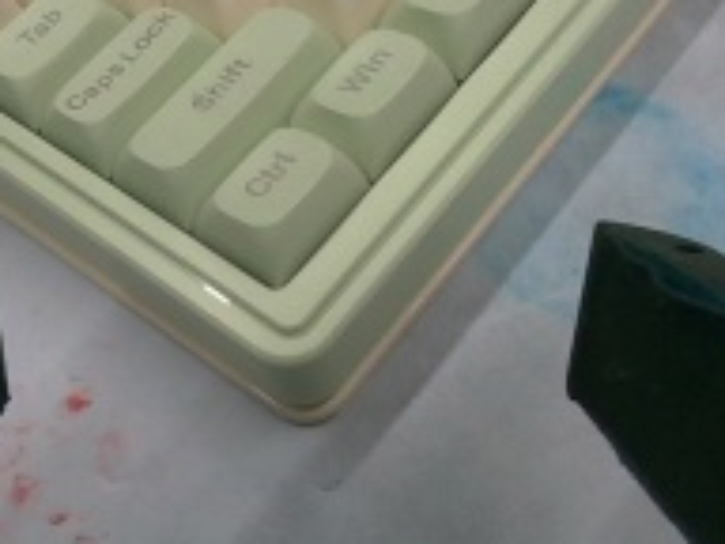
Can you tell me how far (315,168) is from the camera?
0.405ft

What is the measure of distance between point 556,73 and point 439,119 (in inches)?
0.87

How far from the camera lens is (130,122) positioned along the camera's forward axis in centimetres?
13.4

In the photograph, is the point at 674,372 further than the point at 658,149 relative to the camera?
No

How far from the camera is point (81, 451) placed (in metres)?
0.134

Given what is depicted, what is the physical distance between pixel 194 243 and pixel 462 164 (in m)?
0.043

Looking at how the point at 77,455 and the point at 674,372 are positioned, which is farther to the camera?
the point at 77,455

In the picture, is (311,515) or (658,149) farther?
(658,149)

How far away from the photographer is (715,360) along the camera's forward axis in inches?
3.41

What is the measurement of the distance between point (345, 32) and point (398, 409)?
6.3cm

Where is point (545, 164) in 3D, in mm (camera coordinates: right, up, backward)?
(32, 19, -154)

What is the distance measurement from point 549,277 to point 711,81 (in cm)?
5.0

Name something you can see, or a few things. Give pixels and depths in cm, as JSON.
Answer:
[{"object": "keyboard", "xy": [202, 85], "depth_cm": 13.4}]

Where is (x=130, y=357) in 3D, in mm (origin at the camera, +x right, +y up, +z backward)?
(-42, -15, -143)

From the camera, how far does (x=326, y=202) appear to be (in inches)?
4.88

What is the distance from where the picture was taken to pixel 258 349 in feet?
0.389

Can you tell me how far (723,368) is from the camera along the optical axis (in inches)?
3.38

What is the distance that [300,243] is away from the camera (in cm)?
12.2
